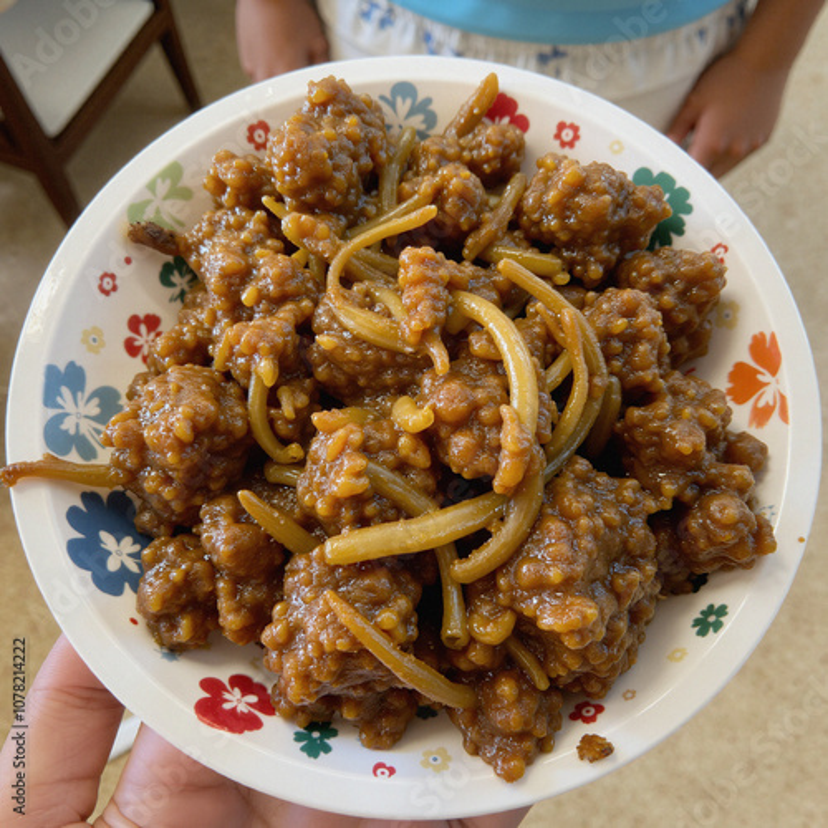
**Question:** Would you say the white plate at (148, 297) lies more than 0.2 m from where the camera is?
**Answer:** yes

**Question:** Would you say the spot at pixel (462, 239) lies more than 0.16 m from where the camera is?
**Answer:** yes

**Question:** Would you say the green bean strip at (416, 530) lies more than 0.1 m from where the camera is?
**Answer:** yes

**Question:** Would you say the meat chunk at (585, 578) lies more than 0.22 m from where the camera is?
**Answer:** yes

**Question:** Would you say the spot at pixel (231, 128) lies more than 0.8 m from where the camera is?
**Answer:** no

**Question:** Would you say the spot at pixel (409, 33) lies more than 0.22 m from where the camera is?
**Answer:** yes

